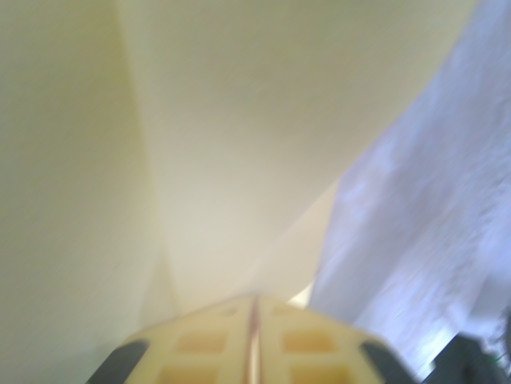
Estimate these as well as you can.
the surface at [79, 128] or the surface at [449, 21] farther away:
The surface at [449, 21].
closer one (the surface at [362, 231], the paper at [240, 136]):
The paper at [240, 136].
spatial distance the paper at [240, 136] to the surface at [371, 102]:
2.1 inches.
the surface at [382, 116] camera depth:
4.2 inches.
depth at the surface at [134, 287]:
2.6 inches.
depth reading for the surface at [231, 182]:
2.7 inches.
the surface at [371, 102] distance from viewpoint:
3.8 inches.
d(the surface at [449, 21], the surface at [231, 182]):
4.3 inches.
